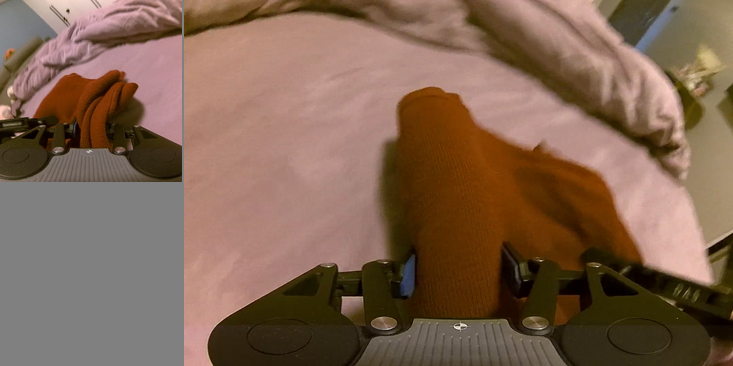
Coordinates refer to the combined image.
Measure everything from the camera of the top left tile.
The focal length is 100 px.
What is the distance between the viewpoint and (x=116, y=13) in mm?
356

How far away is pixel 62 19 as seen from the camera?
183.8cm

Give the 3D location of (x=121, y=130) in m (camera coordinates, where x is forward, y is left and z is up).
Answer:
(0.081, -0.026, -0.034)

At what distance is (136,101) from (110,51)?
0.979 feet

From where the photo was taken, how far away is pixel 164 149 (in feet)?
0.150

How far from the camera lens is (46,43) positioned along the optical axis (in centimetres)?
102.2

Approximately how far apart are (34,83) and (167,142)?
2.893ft

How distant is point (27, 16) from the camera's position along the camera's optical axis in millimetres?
1563

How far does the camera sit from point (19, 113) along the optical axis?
841 millimetres

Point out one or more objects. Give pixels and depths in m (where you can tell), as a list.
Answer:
- blue wall (3,28)
- grey bolster (17,56): 1.237 m

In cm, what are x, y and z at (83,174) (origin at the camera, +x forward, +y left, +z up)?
(3.7, 0.3, -3.9)

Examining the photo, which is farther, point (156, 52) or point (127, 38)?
point (127, 38)

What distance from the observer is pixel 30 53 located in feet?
4.675

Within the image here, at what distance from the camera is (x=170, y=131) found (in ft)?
0.403

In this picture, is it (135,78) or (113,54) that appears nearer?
(135,78)

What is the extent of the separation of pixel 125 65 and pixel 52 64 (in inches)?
22.37

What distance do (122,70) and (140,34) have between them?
0.587 ft

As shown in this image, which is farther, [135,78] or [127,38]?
[127,38]
